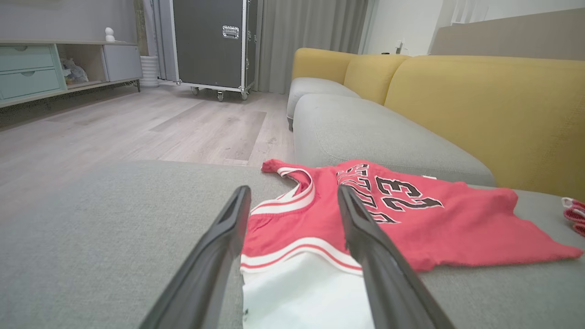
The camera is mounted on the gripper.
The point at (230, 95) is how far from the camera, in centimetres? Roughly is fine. 277 cm
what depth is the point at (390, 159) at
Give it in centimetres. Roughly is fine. 61 cm
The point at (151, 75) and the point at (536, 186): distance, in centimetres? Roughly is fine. 339 cm
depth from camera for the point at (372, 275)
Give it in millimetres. 68 mm
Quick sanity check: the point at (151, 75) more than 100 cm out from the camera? Yes
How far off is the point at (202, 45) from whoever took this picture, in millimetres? 2203 mm
